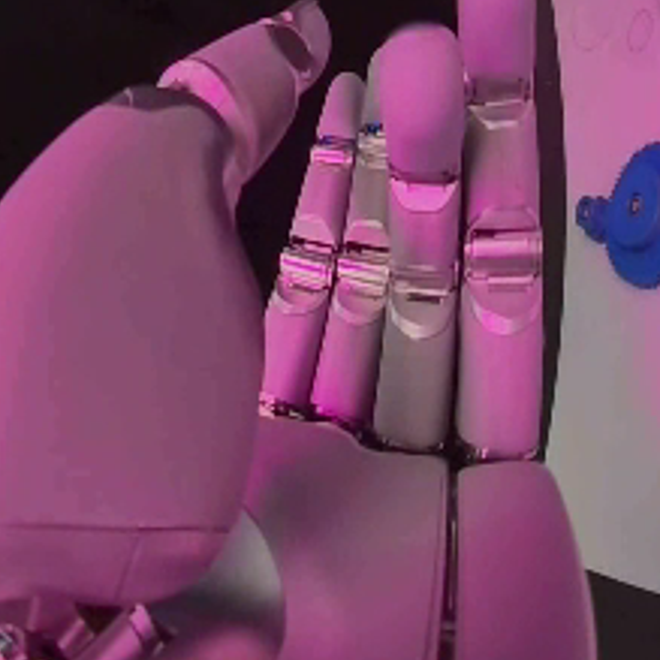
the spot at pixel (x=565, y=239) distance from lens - 28.3 centimetres.
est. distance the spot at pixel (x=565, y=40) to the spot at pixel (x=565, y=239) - 14.4 centimetres.
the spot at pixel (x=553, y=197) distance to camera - 30.6 centimetres.
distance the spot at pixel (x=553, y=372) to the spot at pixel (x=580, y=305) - 4.0 centimetres.
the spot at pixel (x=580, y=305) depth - 25.4 centimetres.
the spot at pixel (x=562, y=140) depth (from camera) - 29.9 centimetres.
